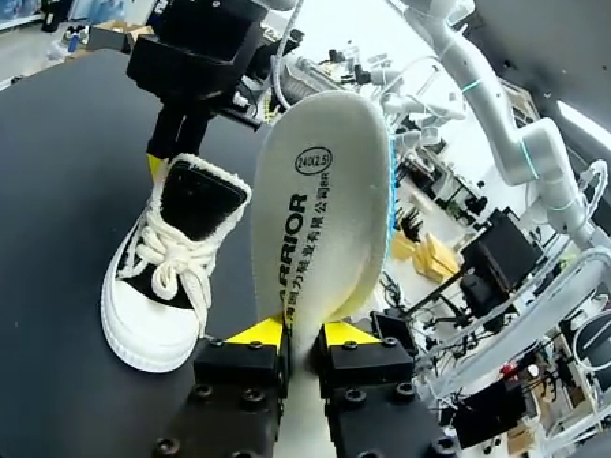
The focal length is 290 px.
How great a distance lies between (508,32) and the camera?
2.686 m

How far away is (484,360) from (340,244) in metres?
1.009

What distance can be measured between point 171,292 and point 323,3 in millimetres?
4805

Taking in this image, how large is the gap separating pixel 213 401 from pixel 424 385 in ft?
3.871

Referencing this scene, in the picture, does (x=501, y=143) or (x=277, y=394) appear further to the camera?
(x=501, y=143)

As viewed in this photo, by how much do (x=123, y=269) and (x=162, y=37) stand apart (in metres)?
0.184

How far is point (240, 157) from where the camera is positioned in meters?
0.548

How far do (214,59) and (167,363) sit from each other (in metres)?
0.231

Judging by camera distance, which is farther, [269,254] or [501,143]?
[501,143]

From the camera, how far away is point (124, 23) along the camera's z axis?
1.056 meters

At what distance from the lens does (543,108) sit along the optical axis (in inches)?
127.22

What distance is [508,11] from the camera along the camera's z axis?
2294 millimetres

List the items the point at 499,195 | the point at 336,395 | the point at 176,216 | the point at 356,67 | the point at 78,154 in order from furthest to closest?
the point at 499,195 → the point at 356,67 → the point at 78,154 → the point at 176,216 → the point at 336,395

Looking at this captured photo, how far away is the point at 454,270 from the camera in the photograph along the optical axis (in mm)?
2780

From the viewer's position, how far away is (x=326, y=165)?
0.339ft

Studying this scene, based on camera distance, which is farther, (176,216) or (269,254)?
(176,216)

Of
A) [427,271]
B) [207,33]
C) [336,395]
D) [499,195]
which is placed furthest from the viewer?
[499,195]

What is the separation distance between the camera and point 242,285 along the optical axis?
1.101ft

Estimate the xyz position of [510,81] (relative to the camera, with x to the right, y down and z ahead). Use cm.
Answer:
(363.8, -253.9, 362.3)

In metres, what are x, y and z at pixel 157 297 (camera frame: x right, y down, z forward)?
(-0.114, 0.055, 0.199)

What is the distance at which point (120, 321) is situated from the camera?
0.184 metres

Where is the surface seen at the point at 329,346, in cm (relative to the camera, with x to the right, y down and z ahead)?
(0.8, 3.8, 8.7)

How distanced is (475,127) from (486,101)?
18.580 feet
